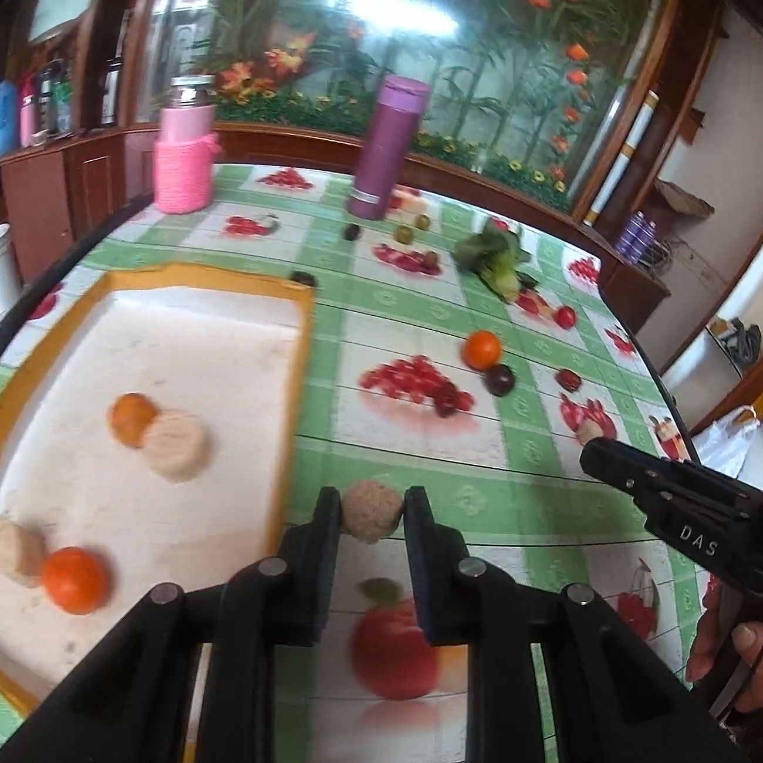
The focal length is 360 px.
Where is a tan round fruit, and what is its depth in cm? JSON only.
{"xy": [373, 518], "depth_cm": 11.6}
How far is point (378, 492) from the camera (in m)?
0.120
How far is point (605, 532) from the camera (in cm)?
24.0
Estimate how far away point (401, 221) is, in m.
0.499
